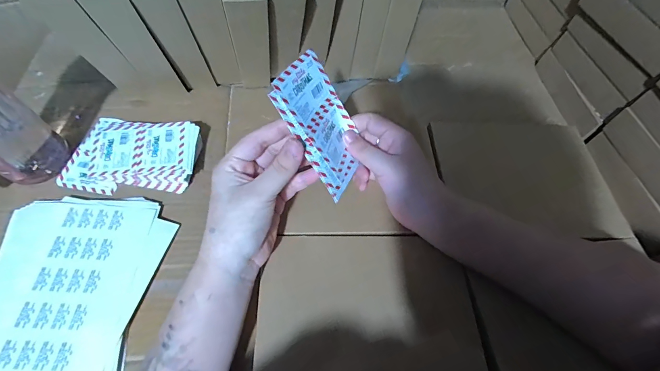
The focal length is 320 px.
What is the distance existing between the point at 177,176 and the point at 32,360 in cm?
20.8

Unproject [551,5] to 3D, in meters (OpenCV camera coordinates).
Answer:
(0.361, -0.295, 0.521)

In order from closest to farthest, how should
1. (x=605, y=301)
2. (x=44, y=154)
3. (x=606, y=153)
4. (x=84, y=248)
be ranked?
(x=605, y=301) < (x=84, y=248) < (x=44, y=154) < (x=606, y=153)

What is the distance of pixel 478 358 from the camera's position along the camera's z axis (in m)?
0.285

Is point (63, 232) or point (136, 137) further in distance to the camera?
point (136, 137)

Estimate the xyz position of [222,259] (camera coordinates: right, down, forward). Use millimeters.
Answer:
(-86, 59, 256)

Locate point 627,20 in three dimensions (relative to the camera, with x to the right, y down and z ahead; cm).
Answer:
(36.9, -20.5, 39.6)

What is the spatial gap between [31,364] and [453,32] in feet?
2.361

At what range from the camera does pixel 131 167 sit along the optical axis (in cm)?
37.1

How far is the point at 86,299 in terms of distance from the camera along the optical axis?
313mm

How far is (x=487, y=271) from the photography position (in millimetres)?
313

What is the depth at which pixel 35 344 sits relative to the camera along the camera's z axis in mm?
291

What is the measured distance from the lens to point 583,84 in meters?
0.466

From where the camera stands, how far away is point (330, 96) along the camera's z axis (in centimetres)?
30.9

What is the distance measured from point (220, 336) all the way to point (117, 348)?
4.81 inches

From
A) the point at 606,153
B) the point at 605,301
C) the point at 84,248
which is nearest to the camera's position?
the point at 605,301

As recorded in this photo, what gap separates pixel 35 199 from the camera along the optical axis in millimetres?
369

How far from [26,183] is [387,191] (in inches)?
16.61

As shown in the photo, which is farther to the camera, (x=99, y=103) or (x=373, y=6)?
(x=99, y=103)

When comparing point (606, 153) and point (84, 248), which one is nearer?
point (84, 248)

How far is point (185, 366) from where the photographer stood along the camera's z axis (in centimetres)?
24.0

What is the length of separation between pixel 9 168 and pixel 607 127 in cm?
73.8

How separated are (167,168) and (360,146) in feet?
0.750
